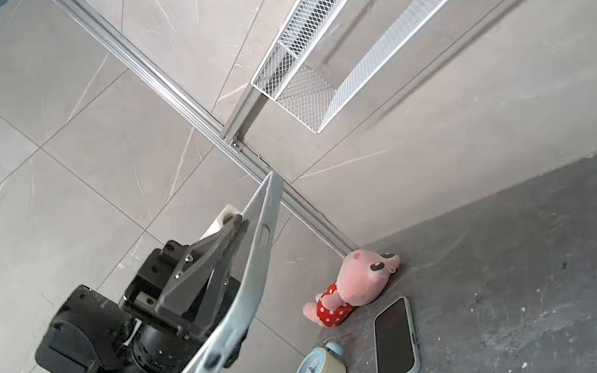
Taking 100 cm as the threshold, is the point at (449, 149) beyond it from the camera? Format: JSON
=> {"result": false}
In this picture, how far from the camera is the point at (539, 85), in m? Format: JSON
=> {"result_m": 0.531}
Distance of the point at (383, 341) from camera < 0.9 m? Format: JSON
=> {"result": true}
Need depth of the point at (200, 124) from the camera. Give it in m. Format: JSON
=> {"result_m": 0.931}
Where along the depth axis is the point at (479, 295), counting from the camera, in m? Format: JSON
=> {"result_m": 0.507}
